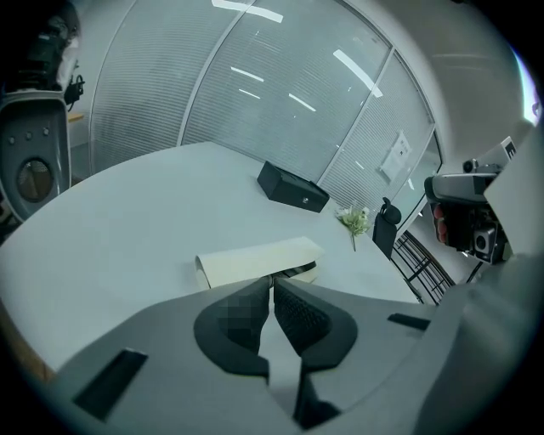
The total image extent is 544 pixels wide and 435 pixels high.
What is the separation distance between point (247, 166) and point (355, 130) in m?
0.97

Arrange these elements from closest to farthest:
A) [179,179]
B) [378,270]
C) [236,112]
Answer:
[179,179] < [378,270] < [236,112]

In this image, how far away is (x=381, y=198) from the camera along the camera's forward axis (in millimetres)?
1288

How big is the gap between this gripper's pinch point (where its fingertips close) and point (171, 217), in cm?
18.2

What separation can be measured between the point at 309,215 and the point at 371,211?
144.8 cm

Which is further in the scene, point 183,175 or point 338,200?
point 338,200

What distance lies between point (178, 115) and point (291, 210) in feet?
3.25

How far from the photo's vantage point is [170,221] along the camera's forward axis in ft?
0.54

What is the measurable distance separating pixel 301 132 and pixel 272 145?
235 mm

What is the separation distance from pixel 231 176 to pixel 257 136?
22.89 inches

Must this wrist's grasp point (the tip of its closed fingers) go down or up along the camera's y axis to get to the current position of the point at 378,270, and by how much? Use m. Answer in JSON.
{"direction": "down", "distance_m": 0.136}

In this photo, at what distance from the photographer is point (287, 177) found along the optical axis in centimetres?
46.1

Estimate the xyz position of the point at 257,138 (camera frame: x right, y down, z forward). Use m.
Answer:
(-0.100, -0.547, 0.811)

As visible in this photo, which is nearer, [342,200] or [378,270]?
[378,270]

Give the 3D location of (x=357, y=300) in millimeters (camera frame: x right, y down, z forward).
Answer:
(51, 49, 60)

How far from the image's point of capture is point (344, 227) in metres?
0.54

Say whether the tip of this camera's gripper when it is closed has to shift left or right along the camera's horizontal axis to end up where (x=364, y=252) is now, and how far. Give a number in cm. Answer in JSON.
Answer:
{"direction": "right", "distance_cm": 33.8}

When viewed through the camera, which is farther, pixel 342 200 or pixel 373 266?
pixel 342 200

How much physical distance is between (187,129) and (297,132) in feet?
2.53

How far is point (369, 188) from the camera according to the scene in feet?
3.86

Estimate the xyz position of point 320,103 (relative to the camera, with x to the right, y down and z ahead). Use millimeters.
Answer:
(340, -816, 707)

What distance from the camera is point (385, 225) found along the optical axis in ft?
2.68

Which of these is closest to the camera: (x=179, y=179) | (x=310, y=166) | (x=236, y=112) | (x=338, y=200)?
(x=179, y=179)

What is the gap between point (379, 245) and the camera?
28.44 inches

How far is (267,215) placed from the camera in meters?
0.31

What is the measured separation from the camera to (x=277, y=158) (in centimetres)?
90.7

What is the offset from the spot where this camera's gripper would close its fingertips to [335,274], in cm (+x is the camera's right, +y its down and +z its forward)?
(12.6, 6.9, 13.6)
